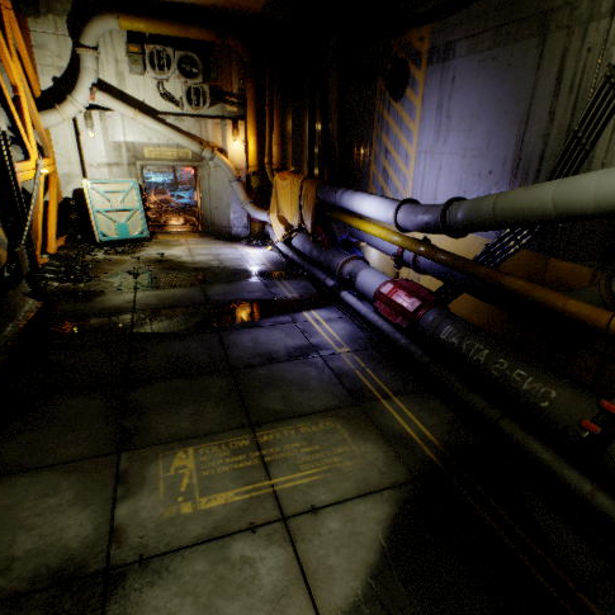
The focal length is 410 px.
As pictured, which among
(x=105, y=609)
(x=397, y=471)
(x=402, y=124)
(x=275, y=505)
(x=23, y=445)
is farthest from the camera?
(x=402, y=124)

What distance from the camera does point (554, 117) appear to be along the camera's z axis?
5596 millimetres

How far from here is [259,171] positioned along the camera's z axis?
49.3 feet

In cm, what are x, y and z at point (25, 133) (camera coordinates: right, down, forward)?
(-721, -446, 1114)

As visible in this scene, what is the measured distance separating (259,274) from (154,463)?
733cm

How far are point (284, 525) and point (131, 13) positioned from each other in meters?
14.6

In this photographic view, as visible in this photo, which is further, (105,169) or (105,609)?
(105,169)

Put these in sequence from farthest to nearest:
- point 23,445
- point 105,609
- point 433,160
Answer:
point 433,160, point 23,445, point 105,609

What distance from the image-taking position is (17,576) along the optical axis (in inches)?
131

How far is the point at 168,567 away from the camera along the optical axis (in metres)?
3.38

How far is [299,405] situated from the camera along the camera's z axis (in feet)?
18.3

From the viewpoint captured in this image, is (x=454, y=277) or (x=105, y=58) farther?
(x=105, y=58)

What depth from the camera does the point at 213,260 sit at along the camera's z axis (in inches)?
496

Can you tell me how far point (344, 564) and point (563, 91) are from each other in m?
6.40

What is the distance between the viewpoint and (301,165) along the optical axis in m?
16.0

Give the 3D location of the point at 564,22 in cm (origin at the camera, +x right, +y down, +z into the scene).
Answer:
(346, -381, 535)

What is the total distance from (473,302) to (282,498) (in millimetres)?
5217

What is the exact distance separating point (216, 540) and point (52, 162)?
44.5 ft

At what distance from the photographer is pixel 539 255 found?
19.7 ft

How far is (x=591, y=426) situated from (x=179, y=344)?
20.1 feet

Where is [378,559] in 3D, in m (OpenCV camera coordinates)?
(0.63, 2.20, 3.42)

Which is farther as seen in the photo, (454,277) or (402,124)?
(402,124)

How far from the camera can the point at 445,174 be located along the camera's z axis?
7918 millimetres
